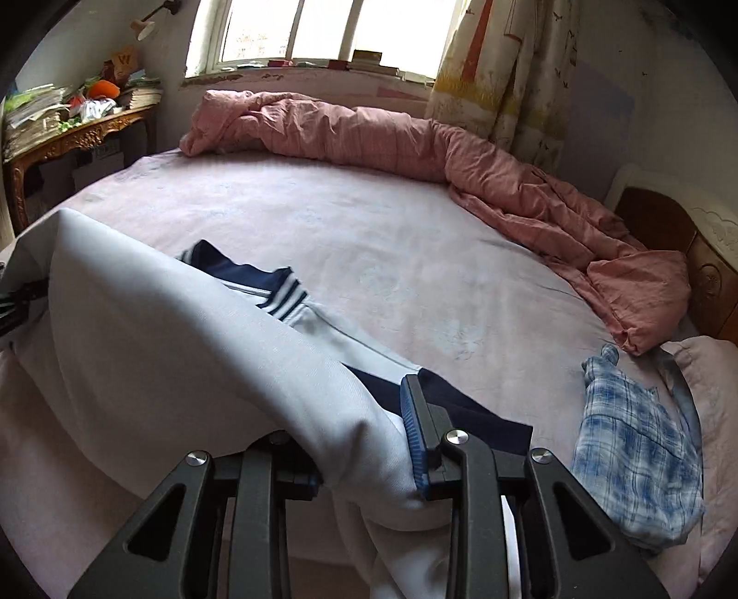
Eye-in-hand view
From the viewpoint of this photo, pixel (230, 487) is 0.062 meters away.
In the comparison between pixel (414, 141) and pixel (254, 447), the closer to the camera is pixel (254, 447).
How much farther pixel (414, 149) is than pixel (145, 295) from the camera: 0.688 meters.
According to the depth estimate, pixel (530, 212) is 0.605 meters from the camera.
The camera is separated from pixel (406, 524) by 0.078 meters.
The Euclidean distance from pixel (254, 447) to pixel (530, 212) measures 0.754 meters.
